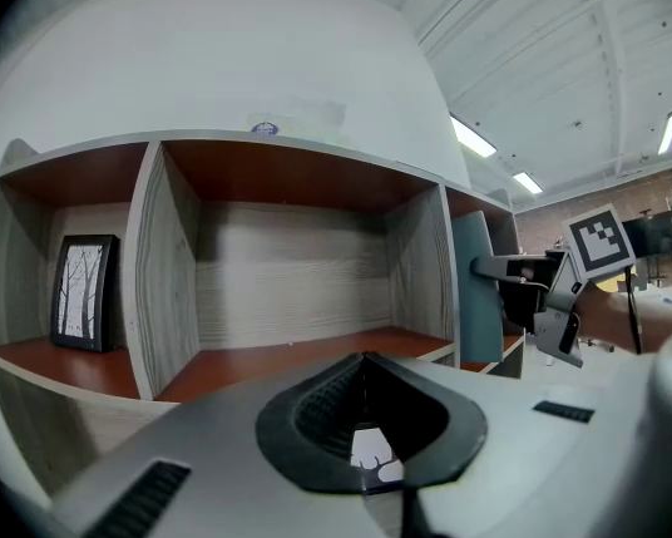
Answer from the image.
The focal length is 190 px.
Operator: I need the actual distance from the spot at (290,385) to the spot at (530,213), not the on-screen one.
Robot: 5477mm
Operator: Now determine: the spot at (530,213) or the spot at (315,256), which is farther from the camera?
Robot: the spot at (530,213)
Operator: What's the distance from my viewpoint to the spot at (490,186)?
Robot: 2818mm
